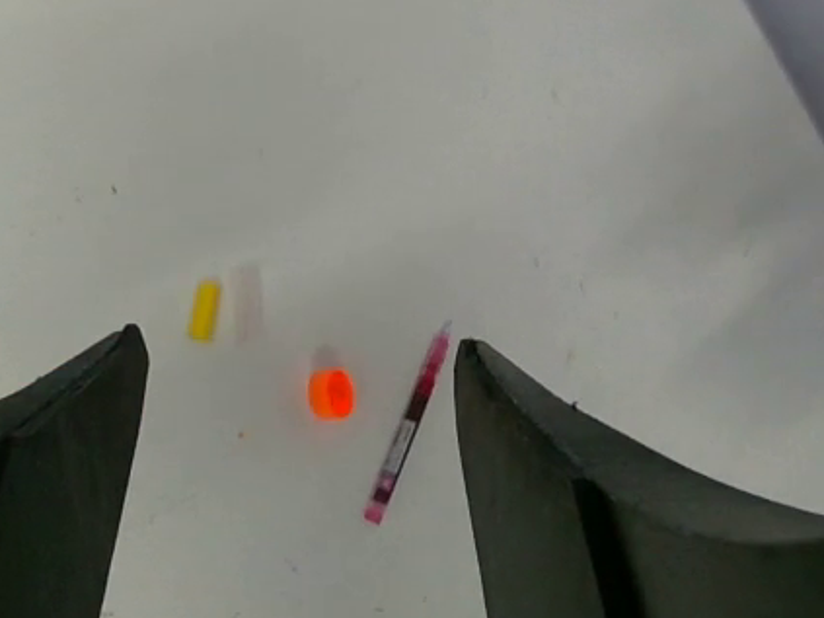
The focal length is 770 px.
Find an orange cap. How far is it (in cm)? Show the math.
Position in the image: (330, 388)
Edge pixels: (331, 369), (331, 418)
Size in pixels = 418 - 369 = 49 px
Physical size ~ 2.5 cm
Distance from the camera = focal length * physical size / size in pixels = 770 * 2.5 / 49 = 39.3 cm
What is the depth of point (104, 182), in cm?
41.1
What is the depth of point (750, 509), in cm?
7.4
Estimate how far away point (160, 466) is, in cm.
39.1
